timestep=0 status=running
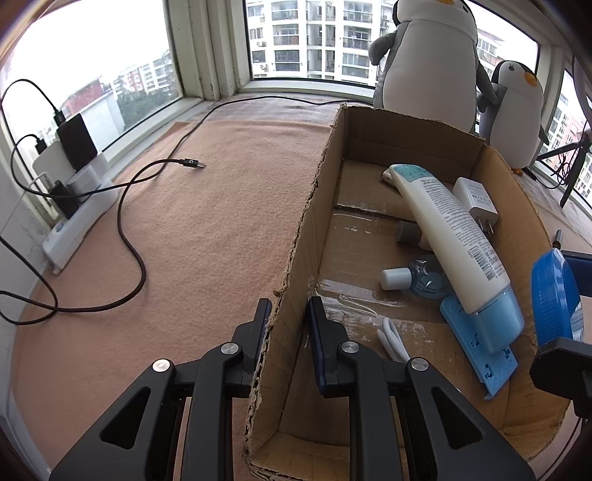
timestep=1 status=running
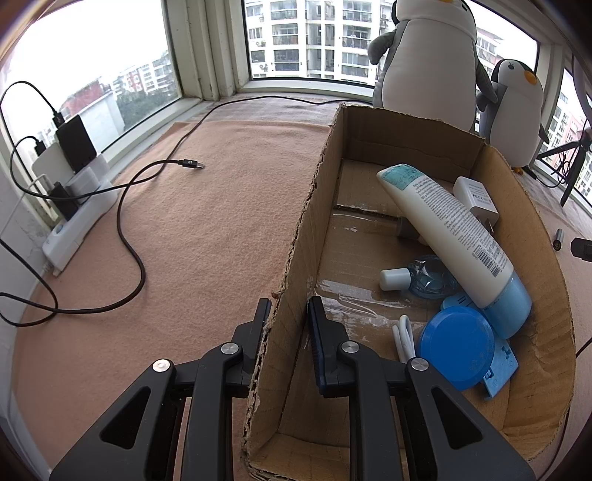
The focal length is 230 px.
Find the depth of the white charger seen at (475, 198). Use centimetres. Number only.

14.7

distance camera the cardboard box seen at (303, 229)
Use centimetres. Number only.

9.7

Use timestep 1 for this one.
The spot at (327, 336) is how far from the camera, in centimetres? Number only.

8.7

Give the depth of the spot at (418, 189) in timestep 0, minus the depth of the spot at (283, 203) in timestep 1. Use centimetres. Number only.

-6.3

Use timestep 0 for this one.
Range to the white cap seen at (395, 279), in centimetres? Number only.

12.6

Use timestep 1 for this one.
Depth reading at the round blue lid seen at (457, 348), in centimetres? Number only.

8.8

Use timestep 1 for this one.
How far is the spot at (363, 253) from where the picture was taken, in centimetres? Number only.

15.4

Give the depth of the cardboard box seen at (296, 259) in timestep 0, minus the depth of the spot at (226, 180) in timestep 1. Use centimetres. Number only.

-13.0

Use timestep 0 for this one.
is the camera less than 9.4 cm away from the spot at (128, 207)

No.

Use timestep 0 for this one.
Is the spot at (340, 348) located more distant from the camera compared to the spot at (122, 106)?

No.

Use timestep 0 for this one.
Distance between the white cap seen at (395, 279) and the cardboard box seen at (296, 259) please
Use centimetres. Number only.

7.3

